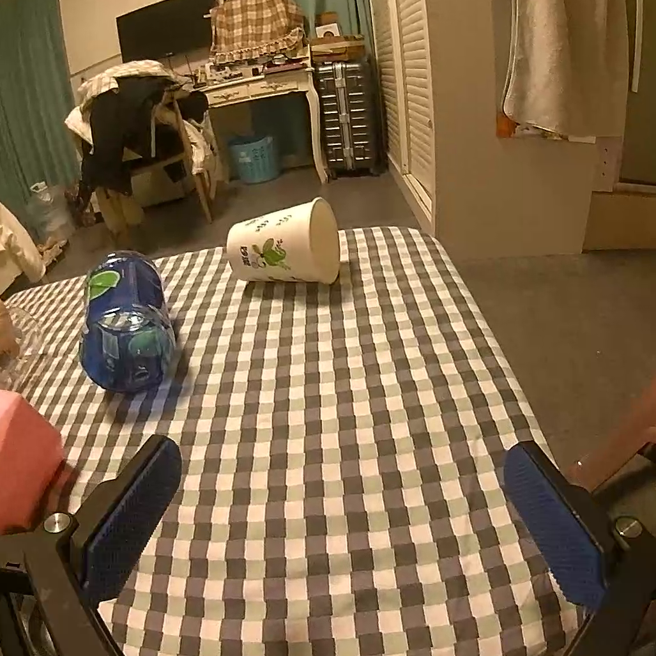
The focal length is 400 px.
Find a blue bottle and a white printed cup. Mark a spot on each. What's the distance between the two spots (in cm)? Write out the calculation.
Blue bottle: pixel (129, 346), depth ≈ 22.5 cm
White printed cup: pixel (285, 245), depth ≈ 29.6 cm
Offset across the image ≈ 11.9 cm
Depth offset = 29.6 - 22.5 = 7.1 cm
Distance = sqrt(offset across the image^2 + depth offset^2) = sqrt(11.9^2 + 7.1^2) = 13.9 cm
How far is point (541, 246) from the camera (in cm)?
131.8
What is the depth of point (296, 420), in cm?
22.0
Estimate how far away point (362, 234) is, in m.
0.401
